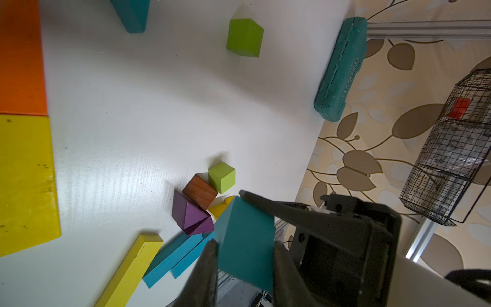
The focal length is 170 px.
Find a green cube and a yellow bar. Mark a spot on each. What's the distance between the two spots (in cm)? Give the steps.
Green cube: at (246, 32), depth ≈ 19.1 cm
Yellow bar: at (128, 275), depth ≈ 19.7 cm
Gap across the image ≈ 29.1 cm
Depth gap = 19.7 - 19.1 = 0.6 cm
Straight-line distance = sqrt(gap across the image^2 + depth gap^2) = sqrt(29.1^2 + 0.6^2) = 29.1 cm
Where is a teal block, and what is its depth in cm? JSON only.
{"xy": [178, 248], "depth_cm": 24.6}
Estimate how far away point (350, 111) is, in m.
0.690
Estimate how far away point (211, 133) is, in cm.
23.7
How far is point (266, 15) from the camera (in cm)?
24.3
